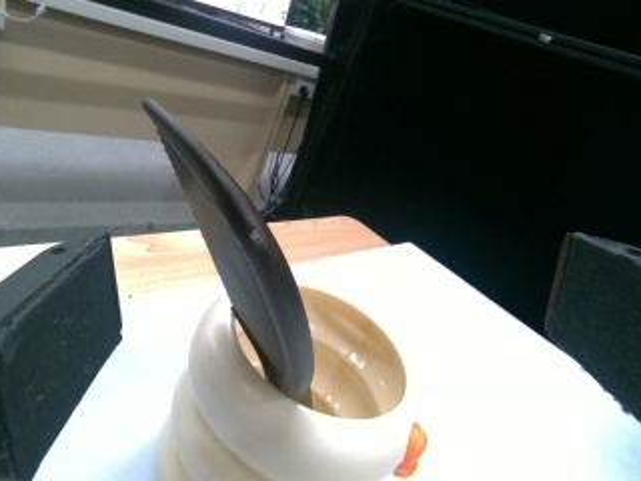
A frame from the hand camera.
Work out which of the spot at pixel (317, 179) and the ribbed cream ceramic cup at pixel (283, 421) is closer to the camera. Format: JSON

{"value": "ribbed cream ceramic cup at pixel (283, 421)"}

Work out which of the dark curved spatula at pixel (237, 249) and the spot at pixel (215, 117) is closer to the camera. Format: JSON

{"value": "dark curved spatula at pixel (237, 249)"}

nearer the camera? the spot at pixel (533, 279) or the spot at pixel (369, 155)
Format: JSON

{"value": "spot at pixel (533, 279)"}

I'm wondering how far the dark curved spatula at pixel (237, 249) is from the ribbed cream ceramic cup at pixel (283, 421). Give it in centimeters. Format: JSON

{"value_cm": 8.2}

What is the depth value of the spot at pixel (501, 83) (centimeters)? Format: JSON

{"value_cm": 116.4}

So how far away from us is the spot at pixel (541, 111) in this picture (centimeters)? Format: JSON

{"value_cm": 111.0}

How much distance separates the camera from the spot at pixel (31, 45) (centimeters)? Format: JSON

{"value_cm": 112.0}

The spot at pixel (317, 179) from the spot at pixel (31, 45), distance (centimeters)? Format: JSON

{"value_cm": 94.7}

